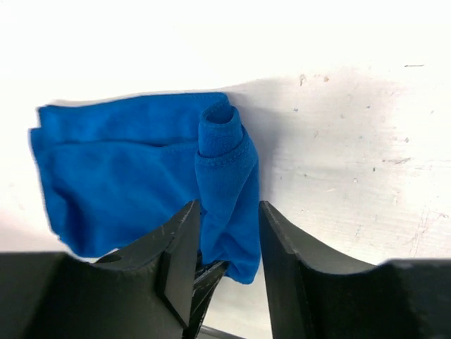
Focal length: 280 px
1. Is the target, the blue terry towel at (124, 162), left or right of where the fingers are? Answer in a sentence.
With respect to the fingers, the blue terry towel at (124, 162) is located on the left.
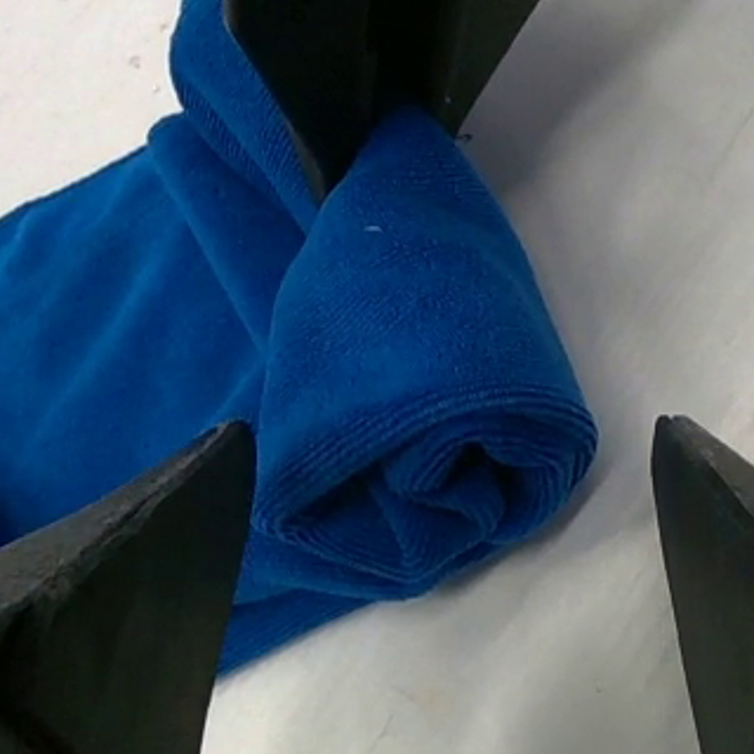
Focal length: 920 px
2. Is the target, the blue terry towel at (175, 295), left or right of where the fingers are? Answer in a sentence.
With respect to the fingers, the blue terry towel at (175, 295) is located on the left.
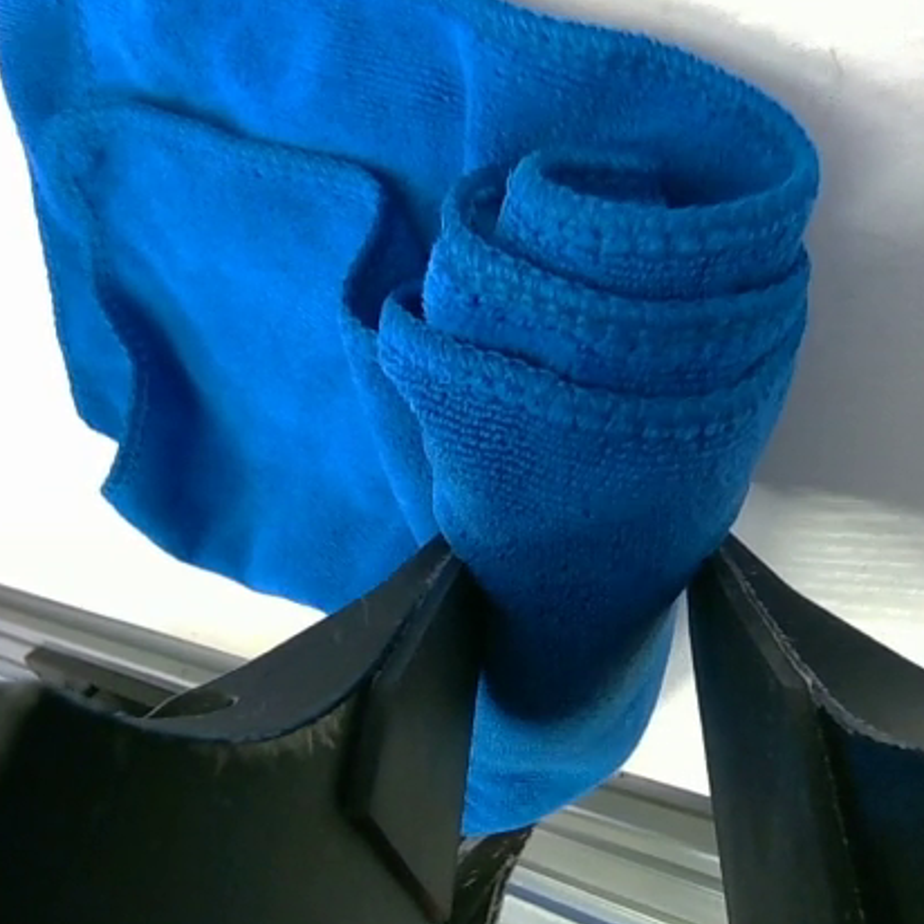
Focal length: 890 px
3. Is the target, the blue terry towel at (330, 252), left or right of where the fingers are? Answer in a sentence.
With respect to the fingers, the blue terry towel at (330, 252) is located on the left.
